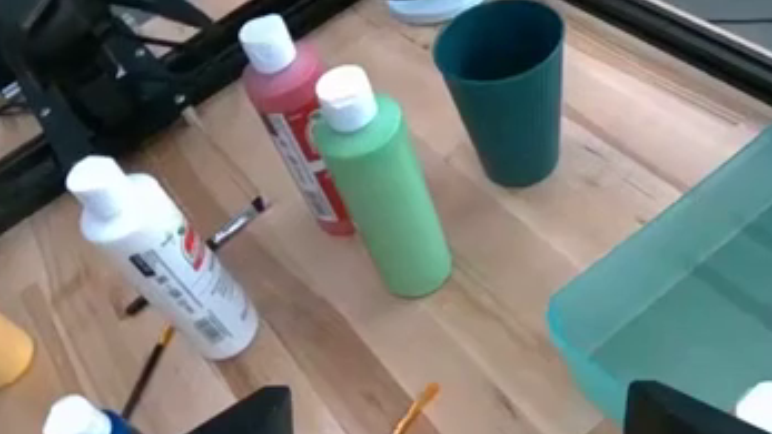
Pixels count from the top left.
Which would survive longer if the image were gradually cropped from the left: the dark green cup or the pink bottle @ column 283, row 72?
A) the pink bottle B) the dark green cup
B
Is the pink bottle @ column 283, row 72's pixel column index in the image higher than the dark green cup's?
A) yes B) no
B
